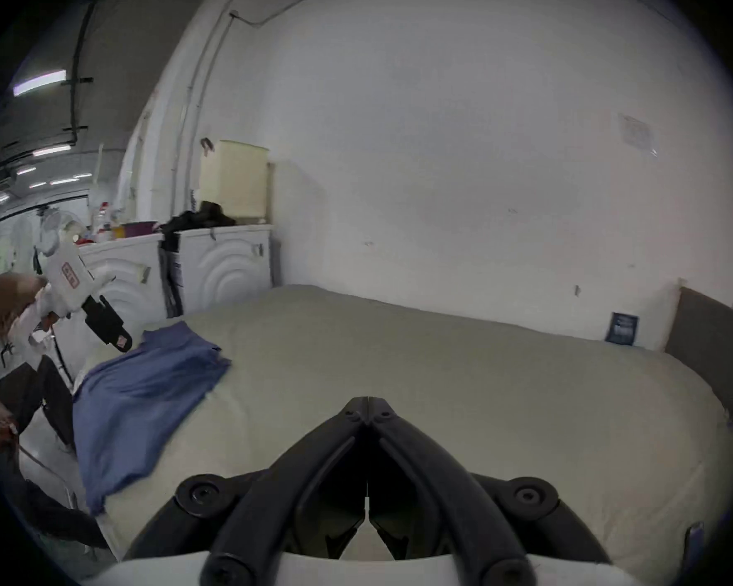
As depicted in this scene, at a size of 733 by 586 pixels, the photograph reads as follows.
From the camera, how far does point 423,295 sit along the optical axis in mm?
1061

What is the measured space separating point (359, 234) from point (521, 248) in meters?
0.752

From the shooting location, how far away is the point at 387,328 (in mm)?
782

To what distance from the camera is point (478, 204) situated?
86.1 centimetres

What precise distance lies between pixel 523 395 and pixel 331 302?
814 millimetres

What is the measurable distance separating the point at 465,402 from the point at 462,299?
2.078ft

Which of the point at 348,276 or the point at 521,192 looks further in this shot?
the point at 348,276

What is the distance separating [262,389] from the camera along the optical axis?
1.408ft

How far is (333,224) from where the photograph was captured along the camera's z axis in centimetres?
121.6

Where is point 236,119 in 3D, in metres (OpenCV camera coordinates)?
(-1.111, -1.479, 1.450)

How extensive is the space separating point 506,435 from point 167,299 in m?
1.262

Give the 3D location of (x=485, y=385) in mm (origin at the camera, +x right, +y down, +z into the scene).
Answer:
(272, 211, 468)

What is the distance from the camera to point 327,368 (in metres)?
0.530

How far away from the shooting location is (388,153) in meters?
0.989

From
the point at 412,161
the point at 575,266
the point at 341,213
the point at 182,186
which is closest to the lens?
the point at 575,266

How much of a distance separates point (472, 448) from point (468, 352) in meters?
0.358

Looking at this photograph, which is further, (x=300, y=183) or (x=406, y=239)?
(x=300, y=183)

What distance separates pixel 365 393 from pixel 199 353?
0.440 meters

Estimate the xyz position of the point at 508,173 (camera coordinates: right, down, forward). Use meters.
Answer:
(0.577, -0.492, 0.768)

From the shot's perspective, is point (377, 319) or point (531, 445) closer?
point (531, 445)

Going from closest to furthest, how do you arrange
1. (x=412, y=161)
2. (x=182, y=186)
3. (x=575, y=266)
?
(x=575, y=266)
(x=412, y=161)
(x=182, y=186)

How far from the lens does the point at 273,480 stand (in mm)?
48

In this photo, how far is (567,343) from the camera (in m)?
0.655
